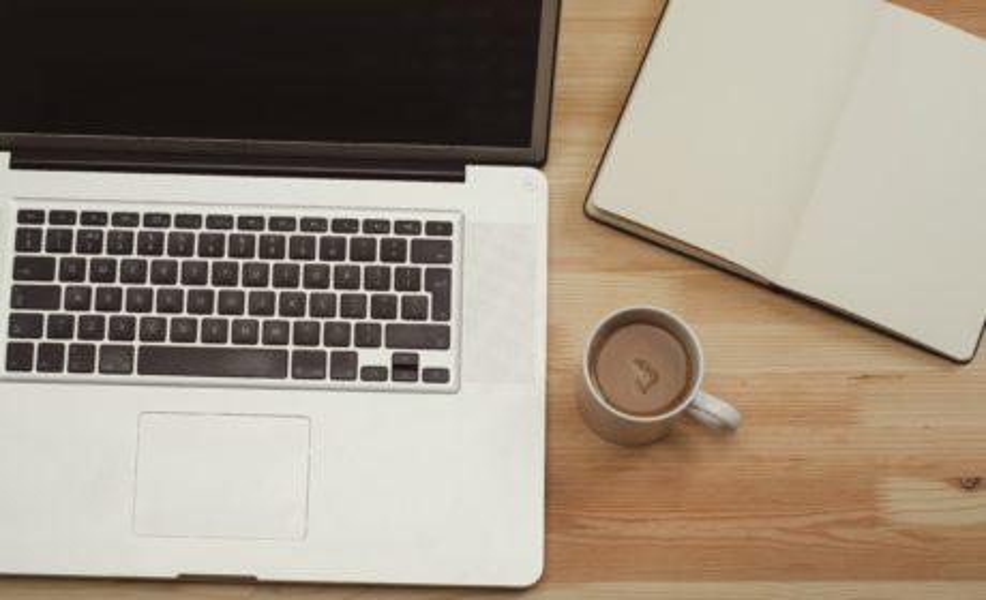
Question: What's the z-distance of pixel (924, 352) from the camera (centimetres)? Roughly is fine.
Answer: 114 cm

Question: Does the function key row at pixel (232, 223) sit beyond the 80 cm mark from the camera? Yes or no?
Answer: Yes

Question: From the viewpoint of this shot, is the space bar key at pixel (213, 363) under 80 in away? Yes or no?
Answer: Yes

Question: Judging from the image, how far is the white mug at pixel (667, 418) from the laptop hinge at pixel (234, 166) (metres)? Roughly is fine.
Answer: 0.32 m

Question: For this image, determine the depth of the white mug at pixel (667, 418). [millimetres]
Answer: 1054 mm

